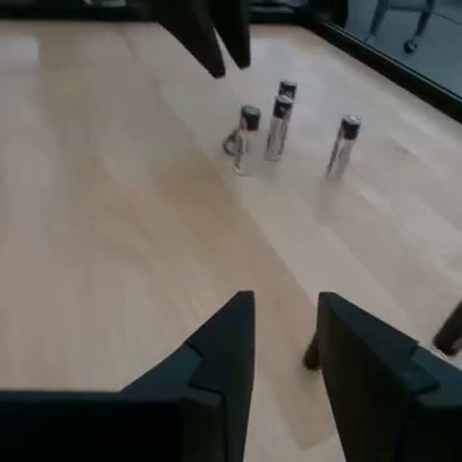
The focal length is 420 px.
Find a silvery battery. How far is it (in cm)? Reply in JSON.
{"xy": [350, 123], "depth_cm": 28.8}
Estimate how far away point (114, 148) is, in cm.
30.4
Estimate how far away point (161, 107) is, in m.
0.364
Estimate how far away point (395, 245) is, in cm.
26.7
